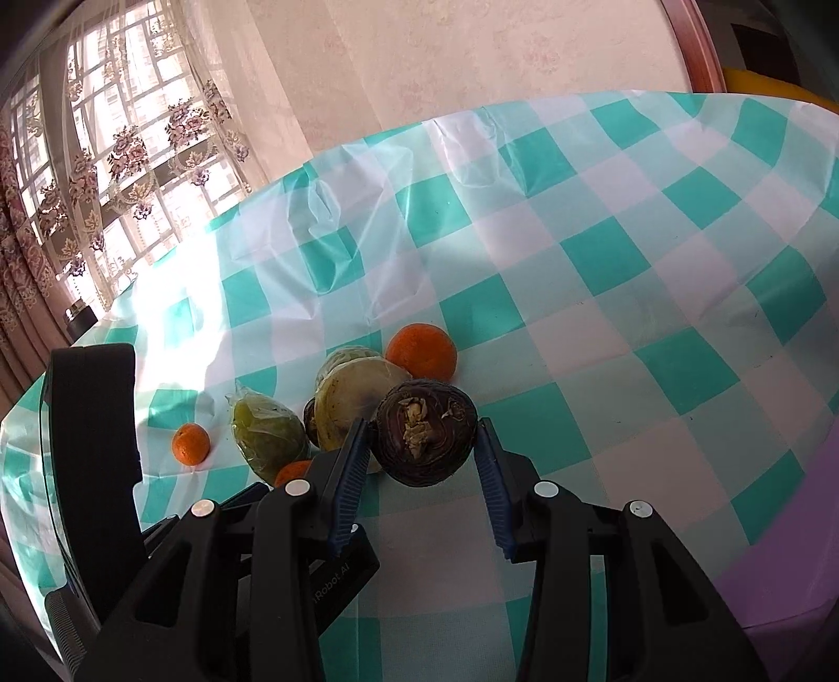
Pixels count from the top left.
[request] Someone meant to say 'the right one' of the dark brown round fruit at [426, 420] and the small orange at [190, 441], as the camera sees them, but said 'the left one' by mistake. Which did they intend, the small orange at [190, 441] or the dark brown round fruit at [426, 420]?
[reply] The dark brown round fruit
[request] To put the small orange at [190, 441] dead centre, is aiming the camera a bit more to the right the correct fix?
[reply] No
[request] In a depth map where nearer surfaces are rendered brighter, which of the dark brown round fruit at [426, 420] or the small orange at [190, 441] would appear brighter?
[reply] The dark brown round fruit
